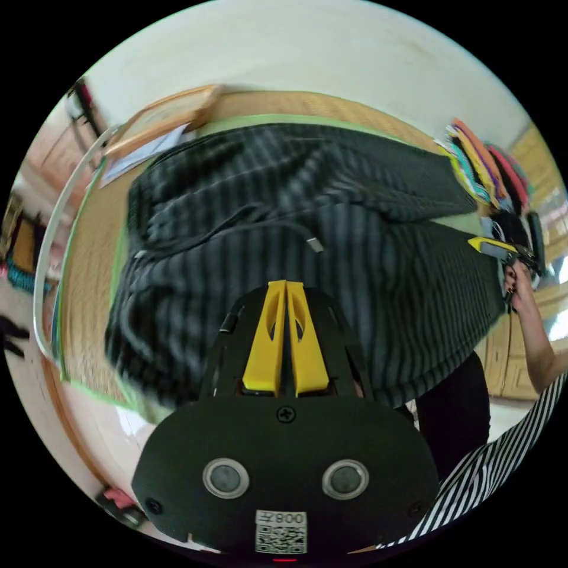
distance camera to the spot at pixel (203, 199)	0.23 m.
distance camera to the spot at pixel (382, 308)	0.22 m.
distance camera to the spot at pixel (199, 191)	0.22 m.
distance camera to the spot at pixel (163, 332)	0.19 m.
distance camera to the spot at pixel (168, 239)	0.21 m.
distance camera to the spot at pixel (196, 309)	0.20 m.
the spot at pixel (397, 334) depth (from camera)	0.22 m.
